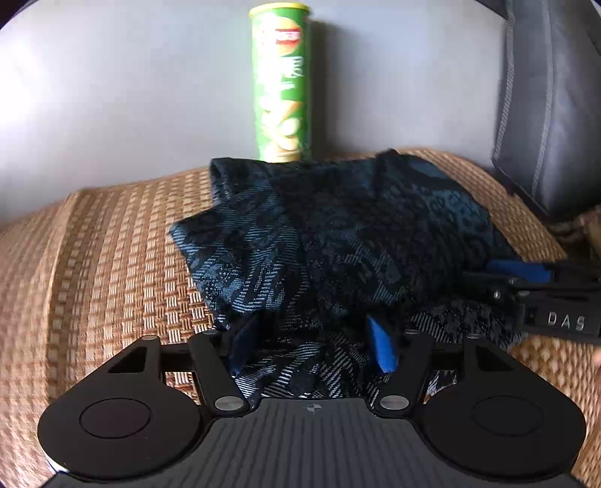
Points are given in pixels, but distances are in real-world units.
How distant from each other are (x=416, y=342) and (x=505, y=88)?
527mm

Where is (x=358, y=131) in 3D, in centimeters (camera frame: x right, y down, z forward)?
(7.3, -18.7, 37.9)

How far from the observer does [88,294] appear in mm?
192

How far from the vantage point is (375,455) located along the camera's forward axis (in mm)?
43

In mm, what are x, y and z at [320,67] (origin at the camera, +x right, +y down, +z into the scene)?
(15, -251, 307)

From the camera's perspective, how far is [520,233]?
277 mm

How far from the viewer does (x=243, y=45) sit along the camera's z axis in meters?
0.26

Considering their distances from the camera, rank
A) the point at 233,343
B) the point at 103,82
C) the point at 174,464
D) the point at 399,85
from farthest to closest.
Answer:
the point at 399,85 > the point at 103,82 > the point at 233,343 > the point at 174,464

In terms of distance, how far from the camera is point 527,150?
333 mm

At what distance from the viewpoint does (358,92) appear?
33.9 centimetres

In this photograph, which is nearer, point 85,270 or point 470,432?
point 470,432

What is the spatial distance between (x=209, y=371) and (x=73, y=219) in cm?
31.2

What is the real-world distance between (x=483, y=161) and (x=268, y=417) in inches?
22.80

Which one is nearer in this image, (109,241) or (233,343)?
(233,343)

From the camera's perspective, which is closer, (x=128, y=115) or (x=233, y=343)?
(x=233, y=343)

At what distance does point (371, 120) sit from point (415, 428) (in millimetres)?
408

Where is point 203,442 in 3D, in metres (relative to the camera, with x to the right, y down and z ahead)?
(-0.022, 0.038, 0.046)

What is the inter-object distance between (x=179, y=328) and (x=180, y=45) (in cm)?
32.1

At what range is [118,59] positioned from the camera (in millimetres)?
227

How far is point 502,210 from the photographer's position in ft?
1.01

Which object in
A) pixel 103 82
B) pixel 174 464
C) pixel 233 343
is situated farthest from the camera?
pixel 103 82

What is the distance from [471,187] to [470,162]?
0.16 meters

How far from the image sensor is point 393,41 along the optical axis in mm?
294
